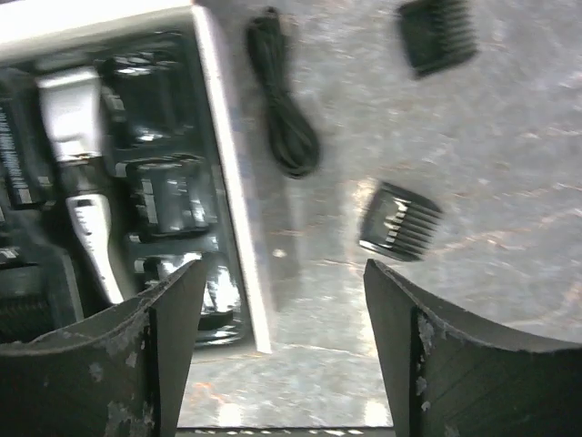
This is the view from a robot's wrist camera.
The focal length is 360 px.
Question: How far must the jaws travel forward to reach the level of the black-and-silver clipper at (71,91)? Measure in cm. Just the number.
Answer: 12.6

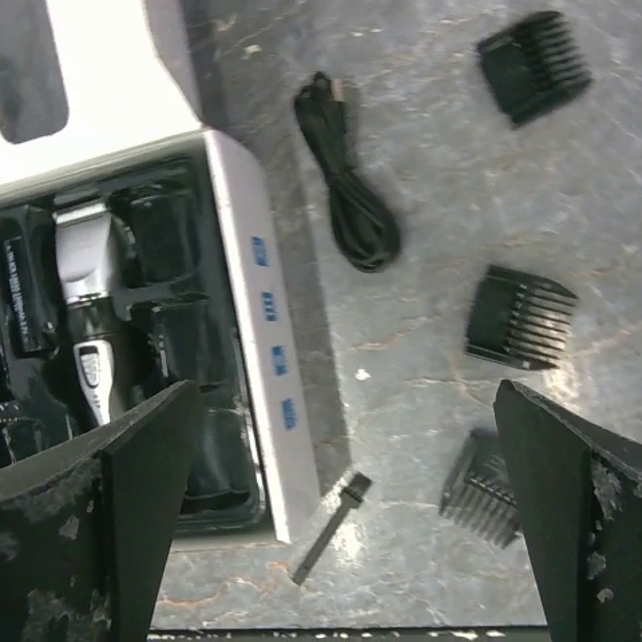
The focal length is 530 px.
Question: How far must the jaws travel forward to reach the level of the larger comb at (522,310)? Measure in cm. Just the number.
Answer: 10.0

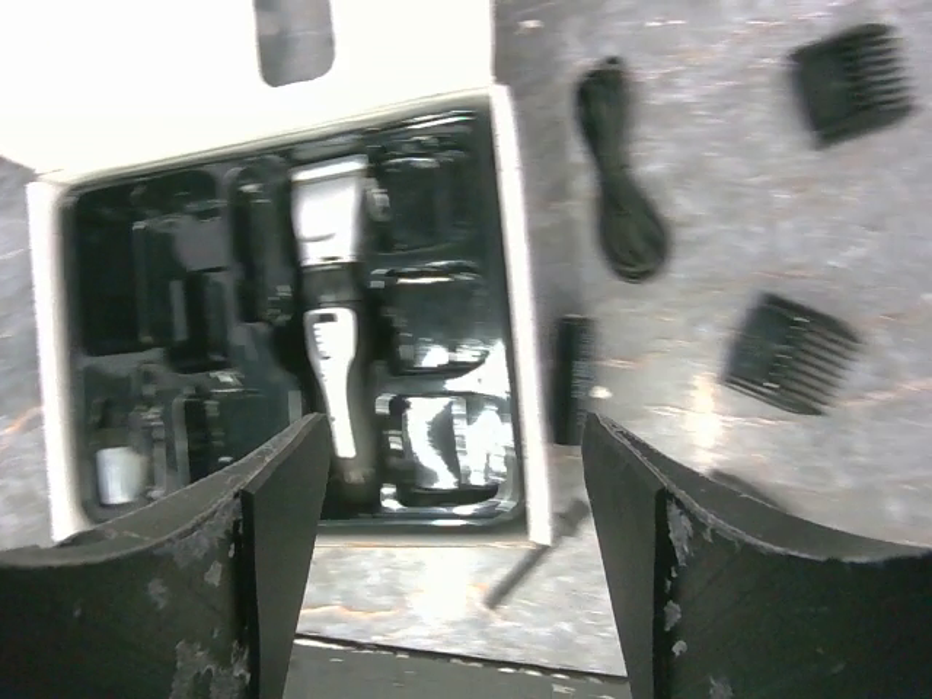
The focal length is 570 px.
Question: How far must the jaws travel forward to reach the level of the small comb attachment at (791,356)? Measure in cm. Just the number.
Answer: 9.1

